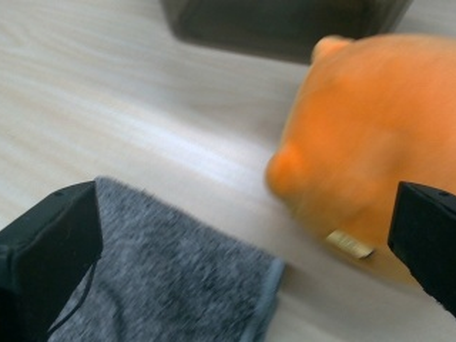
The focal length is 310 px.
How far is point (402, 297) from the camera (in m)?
0.18
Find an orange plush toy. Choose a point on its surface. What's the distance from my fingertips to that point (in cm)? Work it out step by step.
Where the fingertips would meet: at (242, 188), depth ≈ 11.2 cm
Orange plush toy: at (406, 120), depth ≈ 12.5 cm
Forward = object depth - fingertip depth = 12.5 - 11.2 = 1.3 cm
Right of the fingertips ≈ 6.8 cm
Down from the fingertips ≈ -2.7 cm
Straight-line distance = √(forward² + right² + down²) = √(1.3² + 6.8² + (-2.7)²) = 7.4 cm
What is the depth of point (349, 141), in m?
0.14
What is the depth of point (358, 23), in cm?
29.9
